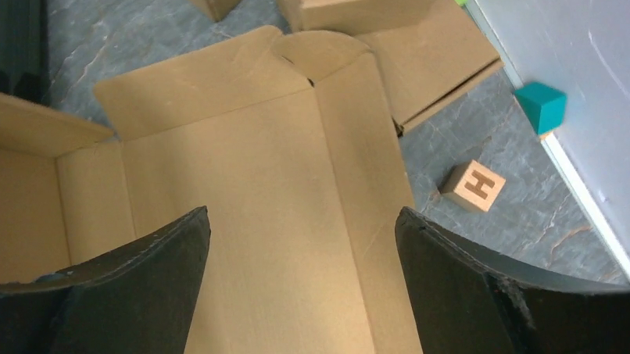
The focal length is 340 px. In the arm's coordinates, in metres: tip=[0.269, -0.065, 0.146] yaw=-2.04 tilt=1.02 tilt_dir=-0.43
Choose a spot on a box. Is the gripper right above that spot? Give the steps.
Box: pixel (255, 127)
Going straight down, the gripper lands at: (314, 217)
Gap right in the picture ≈ -0.051 m
Gap up in the picture ≈ 0.078 m
Picture right, in the arm's axes = (cos(yaw), sin(yaw)) = (cos(-2.04), sin(-2.04)) = (-0.452, -0.892)
Picture up, in the arm's axes = (-sin(yaw), cos(yaw)) = (0.892, -0.452)
Move = gap right × picture right + gap up × picture up = -0.051 × (-0.452, -0.892) + 0.078 × (0.892, -0.452) = (0.093, 0.010) m
Target = tip + move = (0.269, -0.065) + (0.093, 0.010) = (0.362, -0.055) m
Length of the move = √(0.093² + 0.010²) = 0.094 m
Lined up (within 0.02 m)? 0.094 ≥ 0.02, so no
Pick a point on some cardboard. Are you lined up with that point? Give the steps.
Cardboard: pixel (211, 1)
Going straight down, the gripper lands at: (314, 217)
Gap right in the picture ≈ -0.084 m
Gap up in the picture ≈ 0.179 m
Picture right, in the arm's axes = (cos(yaw), sin(yaw)) = (cos(-2.04), sin(-2.04)) = (-0.452, -0.892)
Picture up, in the arm's axes = (-sin(yaw), cos(yaw)) = (0.892, -0.452)
Move = gap right × picture right + gap up × picture up = -0.084 × (-0.452, -0.892) + 0.179 × (0.892, -0.452) = (0.198, -0.006) m
Target = tip + move = (0.269, -0.065) + (0.198, -0.006) = (0.467, -0.071) m
Length of the move = √(0.198² + (-0.006)²) = 0.198 m
Lined up (within 0.02 m)? 0.198 ≥ 0.02, so no
